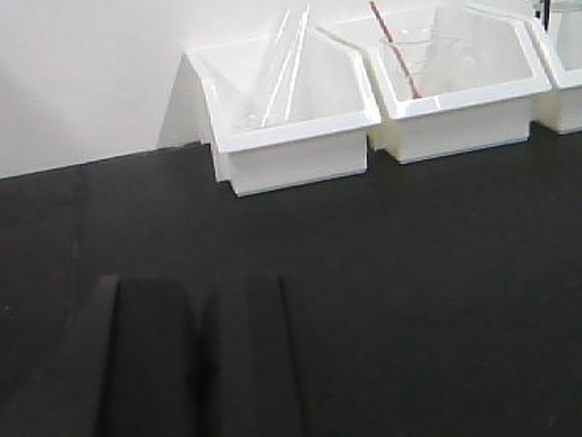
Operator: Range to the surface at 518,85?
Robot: 74.4 cm
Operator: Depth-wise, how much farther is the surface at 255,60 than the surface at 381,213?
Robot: 22.9 cm
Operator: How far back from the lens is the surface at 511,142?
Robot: 78.1 cm
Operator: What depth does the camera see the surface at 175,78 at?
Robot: 89.2 cm
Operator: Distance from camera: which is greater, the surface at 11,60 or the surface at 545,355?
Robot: the surface at 11,60
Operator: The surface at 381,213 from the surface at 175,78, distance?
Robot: 34.7 cm
